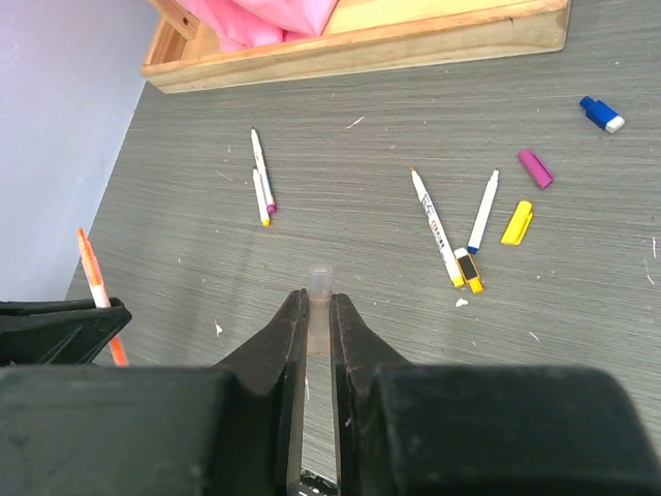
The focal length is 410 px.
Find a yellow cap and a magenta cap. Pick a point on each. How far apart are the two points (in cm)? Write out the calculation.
Yellow cap: at (522, 217), depth: about 35.6 cm
Magenta cap: at (533, 164), depth: about 36.3 cm
Offset in the image plane: about 5.0 cm
Depth offset = 36.3 - 35.6 = 0.7 cm
Distance = sqrt(offset in the image plane^2 + depth offset^2) = sqrt(5.0^2 + 0.7^2) = 5.0 cm
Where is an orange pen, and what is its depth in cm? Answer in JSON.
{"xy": [90, 264], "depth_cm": 30.2}
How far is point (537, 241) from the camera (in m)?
0.354
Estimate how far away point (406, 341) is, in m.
0.381
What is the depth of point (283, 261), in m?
0.468
